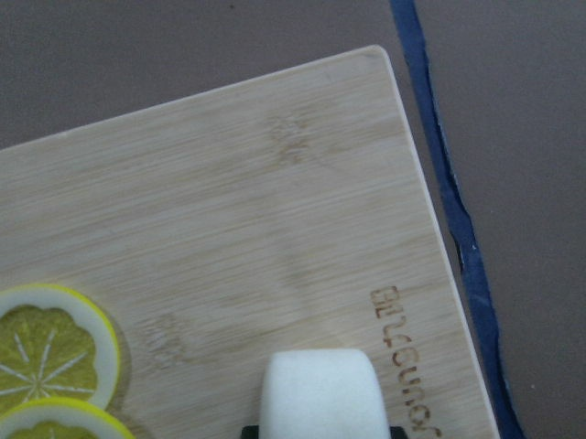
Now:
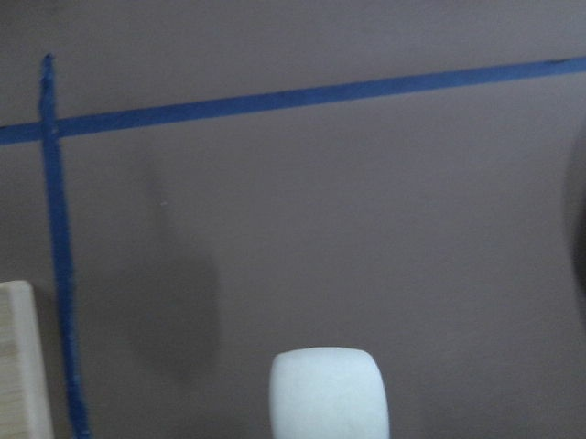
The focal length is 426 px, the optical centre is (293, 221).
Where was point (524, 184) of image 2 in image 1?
out of view
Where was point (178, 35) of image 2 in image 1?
out of view
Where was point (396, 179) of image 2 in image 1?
out of view
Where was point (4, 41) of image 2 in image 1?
out of view
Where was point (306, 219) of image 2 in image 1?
out of view
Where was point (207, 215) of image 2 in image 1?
out of view
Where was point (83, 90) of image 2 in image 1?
out of view
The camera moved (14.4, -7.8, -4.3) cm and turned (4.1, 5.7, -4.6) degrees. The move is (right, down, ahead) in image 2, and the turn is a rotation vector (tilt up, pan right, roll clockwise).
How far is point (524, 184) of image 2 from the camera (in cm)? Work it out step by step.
Match in image 1: out of view, so can't triangulate
Depth ≈ 26.5 cm
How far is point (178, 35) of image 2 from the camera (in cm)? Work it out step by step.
Match in image 1: out of view, so can't triangulate
Depth ≈ 23.8 cm
